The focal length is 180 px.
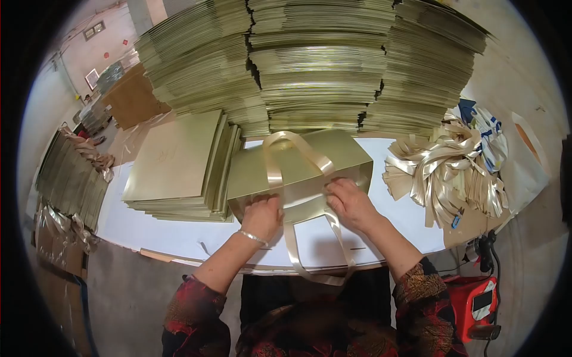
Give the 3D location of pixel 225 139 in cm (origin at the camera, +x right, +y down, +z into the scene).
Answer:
(-21.2, -12.1, 50.8)

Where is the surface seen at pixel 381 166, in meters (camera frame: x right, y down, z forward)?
(0.261, -0.042, 0.514)

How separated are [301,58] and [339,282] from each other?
0.543m

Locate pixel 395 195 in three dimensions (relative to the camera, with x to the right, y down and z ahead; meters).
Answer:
(0.284, 0.045, 0.466)

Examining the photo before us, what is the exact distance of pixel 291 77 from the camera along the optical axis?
0.392 metres

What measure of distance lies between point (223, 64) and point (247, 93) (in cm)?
12.3

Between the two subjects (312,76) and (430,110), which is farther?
(430,110)

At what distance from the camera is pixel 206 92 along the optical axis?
41.2 cm

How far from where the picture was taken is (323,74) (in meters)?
0.374

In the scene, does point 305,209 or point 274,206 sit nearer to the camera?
point 274,206

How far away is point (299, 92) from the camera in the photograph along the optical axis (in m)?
0.432

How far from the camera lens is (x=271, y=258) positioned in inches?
15.84

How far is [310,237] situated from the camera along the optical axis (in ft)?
1.393

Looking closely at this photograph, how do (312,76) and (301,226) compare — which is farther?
(301,226)

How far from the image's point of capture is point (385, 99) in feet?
1.494

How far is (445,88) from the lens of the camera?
0.358m

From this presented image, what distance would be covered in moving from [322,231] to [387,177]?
0.822 feet

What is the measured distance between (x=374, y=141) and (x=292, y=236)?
0.387 meters

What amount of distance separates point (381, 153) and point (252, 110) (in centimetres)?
42.1

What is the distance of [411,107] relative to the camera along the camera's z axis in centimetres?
46.8

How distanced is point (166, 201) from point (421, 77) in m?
0.723
